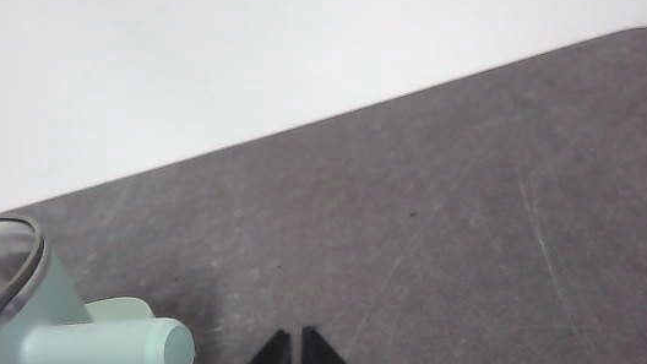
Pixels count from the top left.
> Is the gap between the fingertips and the pot handle located at (109,353) smaller than 10 inches? Return a boolean.
true
